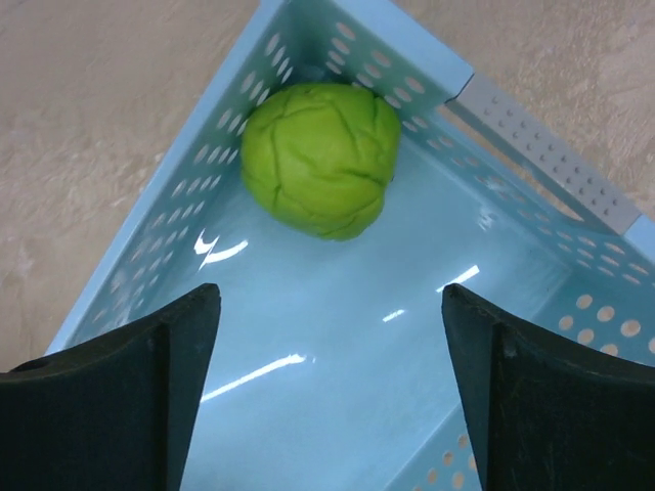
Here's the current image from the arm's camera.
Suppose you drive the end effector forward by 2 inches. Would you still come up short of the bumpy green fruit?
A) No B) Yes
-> A
